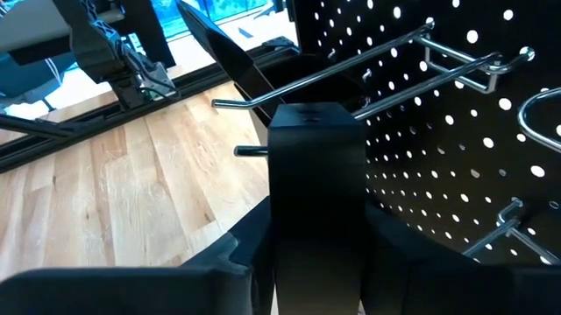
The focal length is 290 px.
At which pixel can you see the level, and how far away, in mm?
(316, 175), 78 mm

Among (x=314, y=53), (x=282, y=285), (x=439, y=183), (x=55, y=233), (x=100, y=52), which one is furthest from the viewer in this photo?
(x=100, y=52)

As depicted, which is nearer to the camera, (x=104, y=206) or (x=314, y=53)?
(x=314, y=53)

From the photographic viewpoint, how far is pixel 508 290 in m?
0.036

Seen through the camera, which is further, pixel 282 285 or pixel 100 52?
pixel 100 52

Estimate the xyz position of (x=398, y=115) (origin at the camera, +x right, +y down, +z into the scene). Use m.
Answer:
(0.085, -0.033, 0.215)

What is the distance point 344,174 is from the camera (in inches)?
3.05

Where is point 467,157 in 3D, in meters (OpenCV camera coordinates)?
(0.110, -0.001, 0.172)

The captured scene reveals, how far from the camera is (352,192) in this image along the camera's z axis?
0.078 m

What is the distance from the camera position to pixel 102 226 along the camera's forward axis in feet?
1.293

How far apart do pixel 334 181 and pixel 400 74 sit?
0.482ft

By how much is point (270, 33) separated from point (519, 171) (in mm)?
760

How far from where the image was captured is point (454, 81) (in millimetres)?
156

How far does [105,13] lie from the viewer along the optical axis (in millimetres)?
726

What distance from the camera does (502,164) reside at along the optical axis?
0.497ft

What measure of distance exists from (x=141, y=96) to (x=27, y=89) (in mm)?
1676

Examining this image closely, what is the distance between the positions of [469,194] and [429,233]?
76mm

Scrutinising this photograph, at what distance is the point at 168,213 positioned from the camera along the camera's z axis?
0.392 meters
